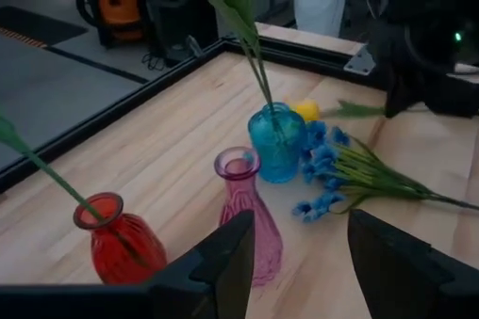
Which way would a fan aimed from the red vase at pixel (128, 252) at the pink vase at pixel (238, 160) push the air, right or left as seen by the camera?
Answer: Right.
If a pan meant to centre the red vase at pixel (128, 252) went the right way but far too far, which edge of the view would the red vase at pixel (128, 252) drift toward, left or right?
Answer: Right.
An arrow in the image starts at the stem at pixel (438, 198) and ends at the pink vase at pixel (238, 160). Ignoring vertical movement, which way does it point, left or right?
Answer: Left.
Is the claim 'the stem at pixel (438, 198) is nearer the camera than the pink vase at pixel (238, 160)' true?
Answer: No.
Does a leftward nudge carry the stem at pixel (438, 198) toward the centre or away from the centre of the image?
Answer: Toward the centre.
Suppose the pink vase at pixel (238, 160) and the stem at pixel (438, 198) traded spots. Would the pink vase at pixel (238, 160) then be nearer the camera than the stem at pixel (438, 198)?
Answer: No.
